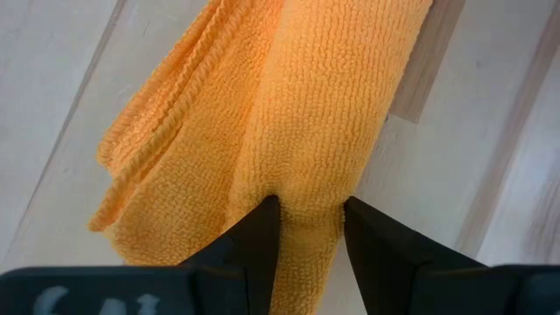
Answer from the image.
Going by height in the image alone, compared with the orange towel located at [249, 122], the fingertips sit lower.
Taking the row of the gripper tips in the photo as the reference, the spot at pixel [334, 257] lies below it.
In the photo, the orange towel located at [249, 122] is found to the left of the gripper.
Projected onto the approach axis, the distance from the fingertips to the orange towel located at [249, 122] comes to 8mm.
